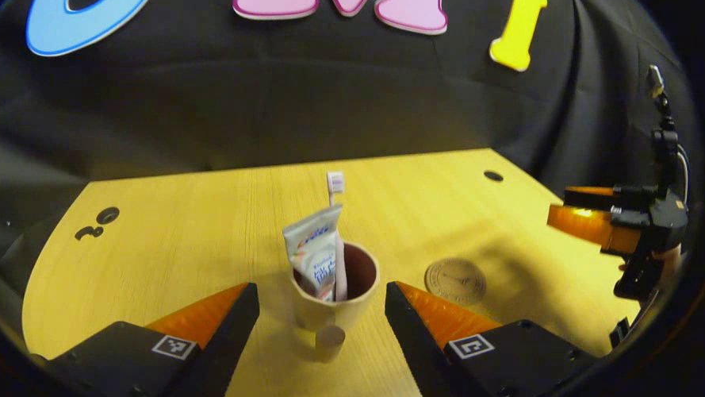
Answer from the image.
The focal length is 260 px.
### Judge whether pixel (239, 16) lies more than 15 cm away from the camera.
Yep.

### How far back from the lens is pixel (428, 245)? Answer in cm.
36.0 cm.

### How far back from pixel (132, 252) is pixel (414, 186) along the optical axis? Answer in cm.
22.8 cm.

